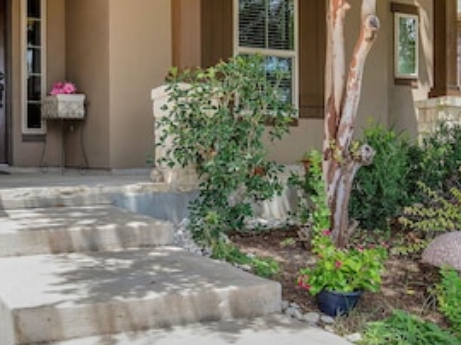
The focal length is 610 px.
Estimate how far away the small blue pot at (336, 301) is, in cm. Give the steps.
Opposite edges: (315, 295), (361, 297)
Physical span ≈ 24.1 cm
Apparent span = √((361 − 315)² + (297 − 295)²) = 46 px
Depth = focal length × physical span ÷ apparent span = 610 × 24.1 ÷ 46 = 319.6 cm
